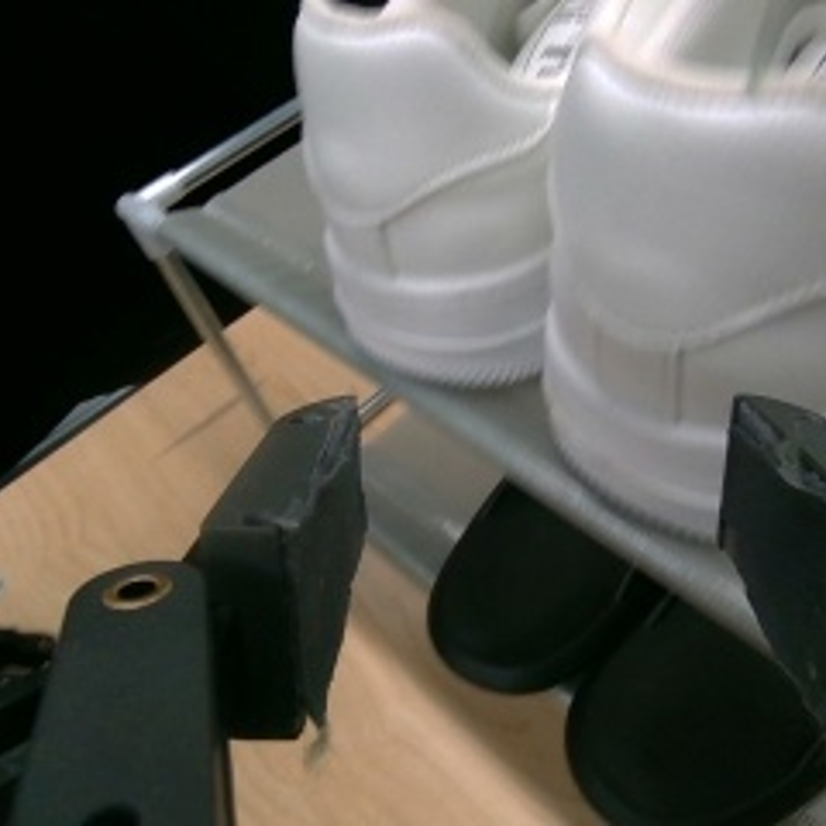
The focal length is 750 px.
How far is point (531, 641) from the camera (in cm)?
32.8
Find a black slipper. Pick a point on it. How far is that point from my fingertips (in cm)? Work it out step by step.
Where the fingertips would meet: pixel (542, 456), depth ≈ 11.2 cm
Black slipper: pixel (538, 597), depth ≈ 34.0 cm
Ahead = object depth - fingertip depth = 34.0 - 11.2 = 22.8 cm
Right of the fingertips ≈ 1.6 cm
Down from the fingertips ≈ 7.8 cm
Straight-line distance = √(ahead² + right² + down²) = √(22.8² + 1.6² + 7.8²) = 24.2 cm
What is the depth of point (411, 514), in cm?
42.1
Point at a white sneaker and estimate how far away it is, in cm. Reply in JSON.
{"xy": [431, 77], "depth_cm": 16.3}
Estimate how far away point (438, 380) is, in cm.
21.1
